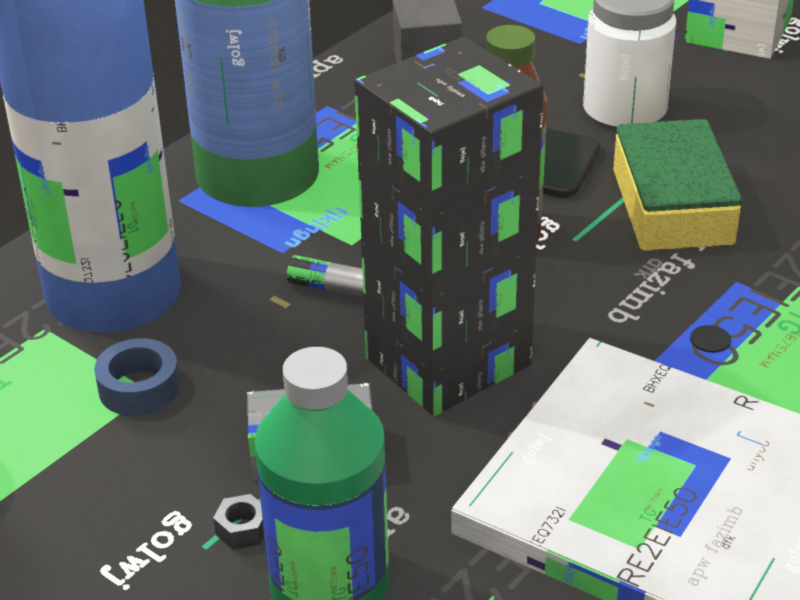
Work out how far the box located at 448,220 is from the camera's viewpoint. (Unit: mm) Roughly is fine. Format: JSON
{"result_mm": 854}
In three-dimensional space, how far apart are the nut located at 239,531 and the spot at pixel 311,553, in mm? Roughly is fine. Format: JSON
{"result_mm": 79}
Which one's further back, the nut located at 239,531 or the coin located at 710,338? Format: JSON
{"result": "coin"}
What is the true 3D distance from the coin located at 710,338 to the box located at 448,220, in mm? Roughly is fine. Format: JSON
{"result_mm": 220}
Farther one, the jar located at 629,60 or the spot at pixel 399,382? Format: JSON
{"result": "jar located at 629,60"}
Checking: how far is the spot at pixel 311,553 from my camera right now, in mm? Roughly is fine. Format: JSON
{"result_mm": 782}
